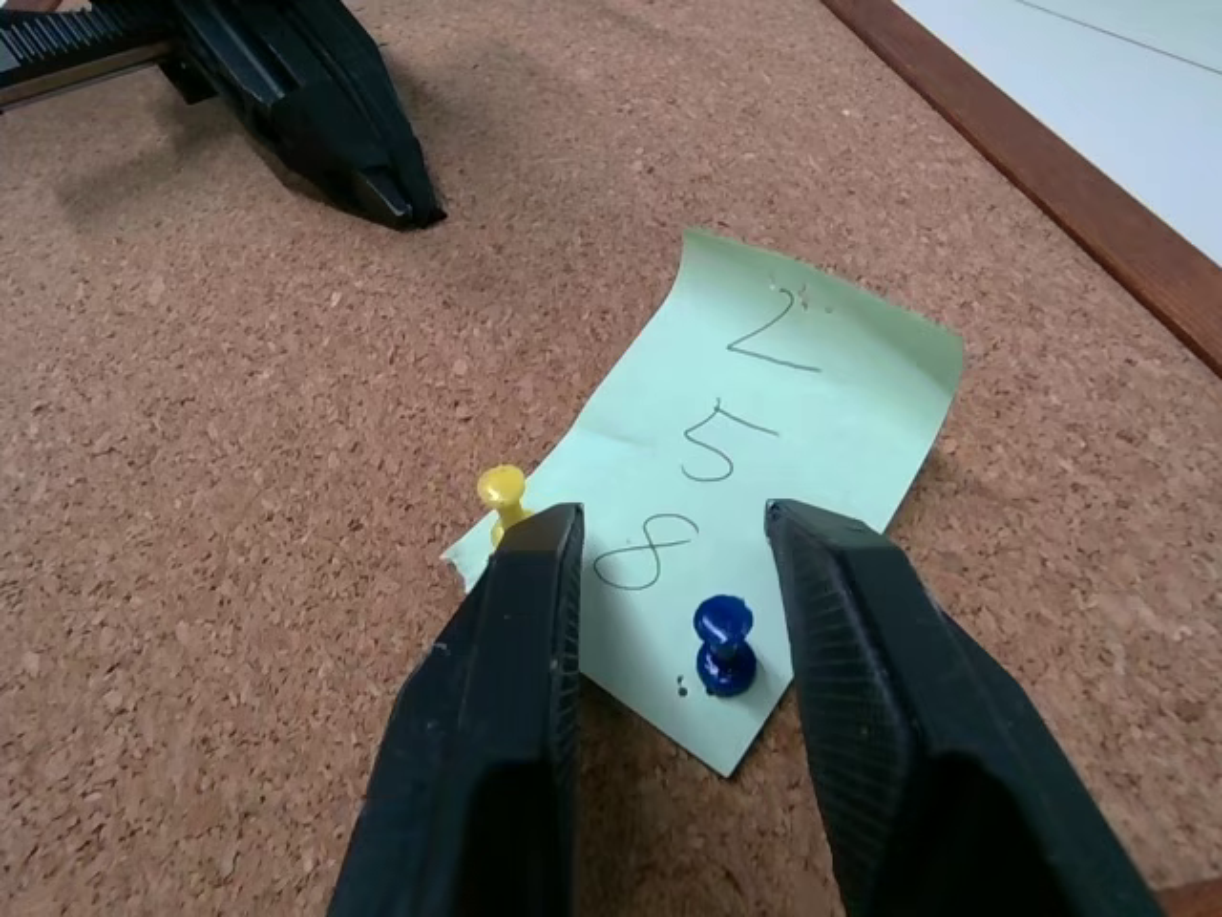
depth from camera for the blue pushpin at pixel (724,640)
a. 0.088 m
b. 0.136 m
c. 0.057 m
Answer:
a. 0.088 m
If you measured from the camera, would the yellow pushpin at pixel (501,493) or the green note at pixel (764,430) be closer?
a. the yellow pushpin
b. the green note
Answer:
a. the yellow pushpin
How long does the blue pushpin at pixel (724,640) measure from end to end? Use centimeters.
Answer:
1.3 cm
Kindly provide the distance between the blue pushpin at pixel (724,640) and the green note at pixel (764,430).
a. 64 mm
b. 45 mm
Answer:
b. 45 mm
